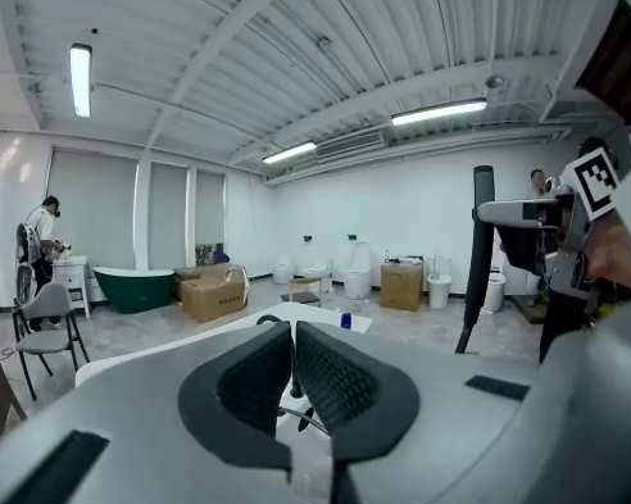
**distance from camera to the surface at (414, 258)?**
About 11.0 feet

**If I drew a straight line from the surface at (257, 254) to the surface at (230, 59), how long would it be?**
About 13.6 feet

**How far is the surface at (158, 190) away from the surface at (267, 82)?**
About 9.4 feet

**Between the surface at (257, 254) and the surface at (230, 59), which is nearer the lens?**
The surface at (230, 59)

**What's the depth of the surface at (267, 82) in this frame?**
About 5.6 feet

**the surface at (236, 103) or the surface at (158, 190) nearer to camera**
The surface at (236, 103)

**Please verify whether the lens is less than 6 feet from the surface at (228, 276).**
No

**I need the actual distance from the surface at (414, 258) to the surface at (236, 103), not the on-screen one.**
About 12.4 feet

